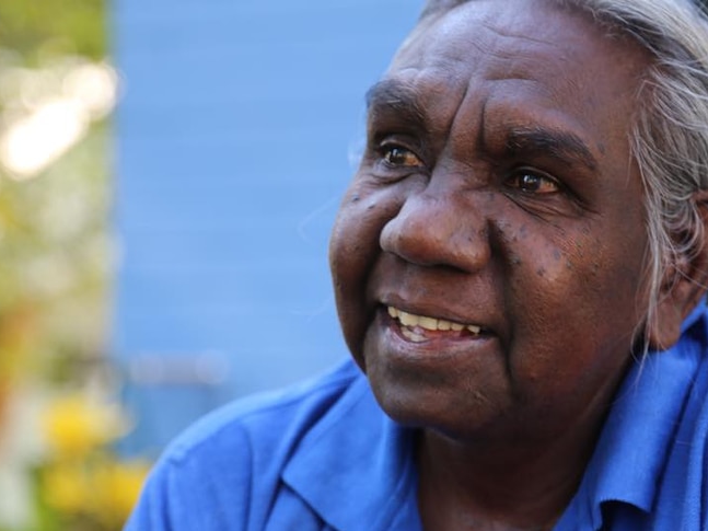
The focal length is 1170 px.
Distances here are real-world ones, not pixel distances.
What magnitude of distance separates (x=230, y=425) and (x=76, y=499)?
1846 mm

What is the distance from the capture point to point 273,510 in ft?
6.64

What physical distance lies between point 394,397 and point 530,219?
0.34 metres

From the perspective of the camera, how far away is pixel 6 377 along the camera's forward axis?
7.89 meters

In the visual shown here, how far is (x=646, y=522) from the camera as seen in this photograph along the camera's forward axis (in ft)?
5.95

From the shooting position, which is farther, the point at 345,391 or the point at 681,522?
the point at 345,391

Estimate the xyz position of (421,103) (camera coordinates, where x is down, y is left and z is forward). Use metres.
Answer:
(-0.26, -0.11, 1.84)

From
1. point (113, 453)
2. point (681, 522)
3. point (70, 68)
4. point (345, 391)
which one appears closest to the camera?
point (681, 522)

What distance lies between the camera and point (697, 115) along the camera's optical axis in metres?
1.95

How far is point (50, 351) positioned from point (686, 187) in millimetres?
9293

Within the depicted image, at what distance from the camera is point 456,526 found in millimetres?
2042

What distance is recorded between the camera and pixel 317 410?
7.19 ft

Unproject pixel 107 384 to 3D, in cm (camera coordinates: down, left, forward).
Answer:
(56, 116, 551)

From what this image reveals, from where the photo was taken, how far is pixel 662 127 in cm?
189

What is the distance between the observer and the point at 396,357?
1.76 metres

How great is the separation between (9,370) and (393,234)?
6644 mm

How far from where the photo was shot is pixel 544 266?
1731 millimetres

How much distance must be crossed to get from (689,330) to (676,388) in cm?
21

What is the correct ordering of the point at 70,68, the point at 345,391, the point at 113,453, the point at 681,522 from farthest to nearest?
the point at 70,68, the point at 113,453, the point at 345,391, the point at 681,522

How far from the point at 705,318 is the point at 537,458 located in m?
0.42

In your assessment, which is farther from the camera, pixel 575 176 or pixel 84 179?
pixel 84 179

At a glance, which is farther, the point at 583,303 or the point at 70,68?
the point at 70,68

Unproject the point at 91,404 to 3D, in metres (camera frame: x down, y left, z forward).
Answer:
(0.55, 1.03, 4.59)
